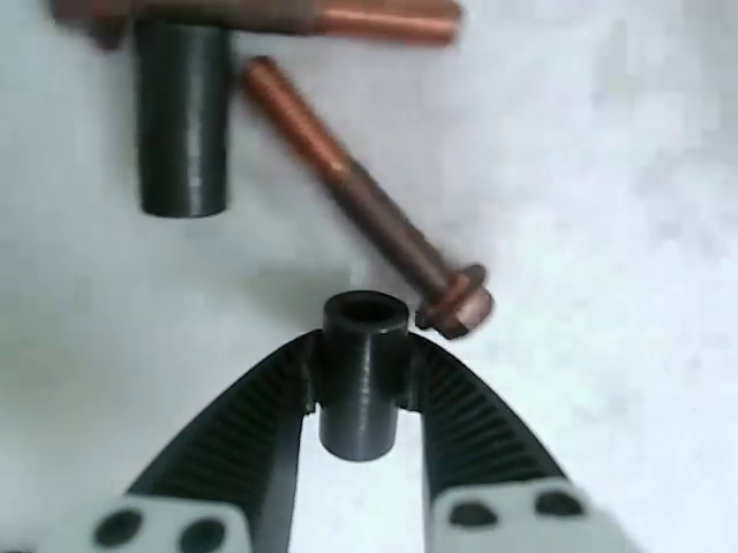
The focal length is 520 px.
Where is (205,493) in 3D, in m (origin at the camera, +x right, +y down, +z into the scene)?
(-0.027, 0.033, 0.080)

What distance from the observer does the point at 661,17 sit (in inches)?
4.49

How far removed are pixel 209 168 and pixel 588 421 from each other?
0.386 feet

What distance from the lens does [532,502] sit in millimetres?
74

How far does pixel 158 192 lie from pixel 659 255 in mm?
118

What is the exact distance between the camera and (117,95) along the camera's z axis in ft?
0.365

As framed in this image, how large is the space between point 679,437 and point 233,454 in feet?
0.412

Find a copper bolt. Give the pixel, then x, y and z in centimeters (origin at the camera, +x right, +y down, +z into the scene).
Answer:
[347,190], at (-0.7, -1.9, 11.2)

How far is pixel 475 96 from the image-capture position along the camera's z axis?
11.6 cm

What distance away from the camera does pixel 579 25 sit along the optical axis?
11.3 cm

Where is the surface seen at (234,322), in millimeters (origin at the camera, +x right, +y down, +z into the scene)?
(-36, 11, 129)

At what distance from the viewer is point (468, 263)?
5.04 inches

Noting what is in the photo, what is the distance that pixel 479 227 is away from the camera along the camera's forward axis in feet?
0.412

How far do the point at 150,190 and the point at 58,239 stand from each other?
32 millimetres

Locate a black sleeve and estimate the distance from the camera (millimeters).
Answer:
[366, 386], 116 millimeters

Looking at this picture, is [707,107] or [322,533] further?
[322,533]

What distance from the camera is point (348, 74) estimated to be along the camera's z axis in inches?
4.45

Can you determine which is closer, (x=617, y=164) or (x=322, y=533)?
(x=617, y=164)

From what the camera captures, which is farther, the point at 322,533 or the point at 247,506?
the point at 322,533
